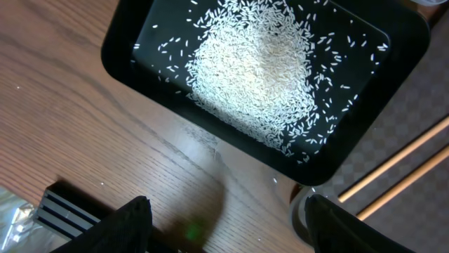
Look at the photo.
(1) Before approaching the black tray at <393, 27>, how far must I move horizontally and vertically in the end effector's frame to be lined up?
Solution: The gripper should go 16.5 centimetres right and 6.3 centimetres up.
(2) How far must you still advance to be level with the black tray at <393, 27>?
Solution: 17.1 centimetres along the approach axis.
